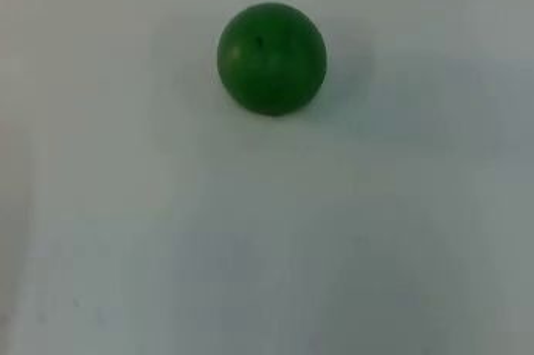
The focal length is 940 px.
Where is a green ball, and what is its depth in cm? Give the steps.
Position in the image: (270, 48)
Endpoints: (272, 3), (272, 115)
Apparent size = 115 - 3 = 112 px
Physical size ≈ 4.3 cm
Distance = focal length × physical size / apparent size = 940 × 4.3 / 112 = 36.1 cm
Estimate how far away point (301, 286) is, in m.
0.38
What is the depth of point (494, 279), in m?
0.38
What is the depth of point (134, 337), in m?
0.37
